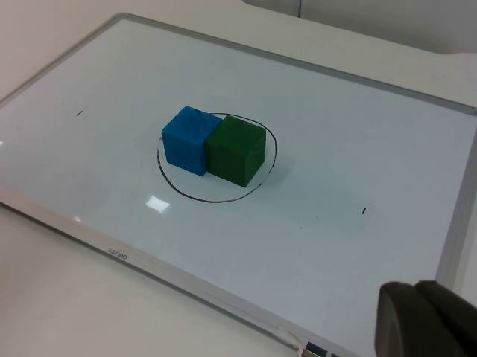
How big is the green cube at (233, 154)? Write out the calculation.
Physical size ≈ 6.7 cm
Edges: (224, 178), (247, 122)
Size in pixels = √((247 - 224)² + (178 - 122)²) = 61 px
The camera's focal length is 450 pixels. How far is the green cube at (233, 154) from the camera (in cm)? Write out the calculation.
Distance from the camera = focal length × physical size / size in pixels = 450 × 6.7 / 61 = 49.4 cm
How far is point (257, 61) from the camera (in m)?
0.667
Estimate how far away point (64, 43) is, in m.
0.710
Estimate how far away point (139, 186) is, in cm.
50.8
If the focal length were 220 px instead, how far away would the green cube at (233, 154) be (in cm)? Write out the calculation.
Distance from the camera = focal length × physical size / size in pixels = 220 × 6.7 / 61 = 24.2 cm
